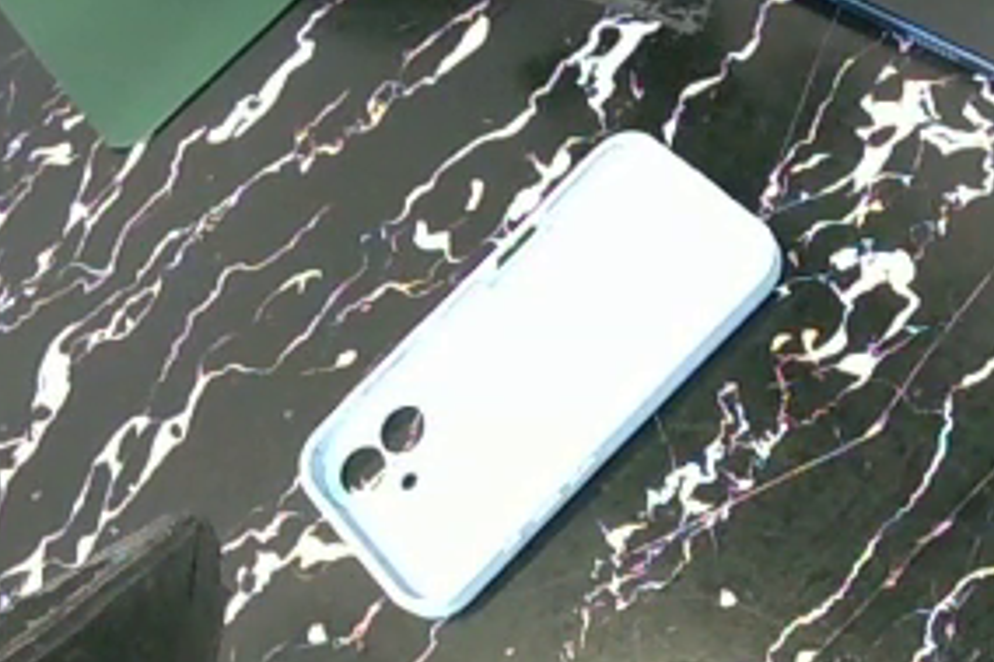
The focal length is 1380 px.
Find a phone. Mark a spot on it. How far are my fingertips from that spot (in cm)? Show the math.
Where the fingertips would meet: at (613, 547), depth: about 14.9 cm
Phone: at (635, 267), depth: about 41.4 cm
Ahead = object depth - fingertip depth = 41.4 - 14.9 = 26.5 cm
Right of the fingertips: about 0.3 cm
Down from the fingertips: about -5.0 cm
Straight-line distance = sqrt(ahead^2 + right^2 + down^2) = sqrt(26.5^2 + 0.3^2 + (-5.0)^2) = 27.0 cm
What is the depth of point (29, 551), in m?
0.459
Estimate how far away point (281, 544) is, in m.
0.424
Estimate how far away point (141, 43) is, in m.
0.543
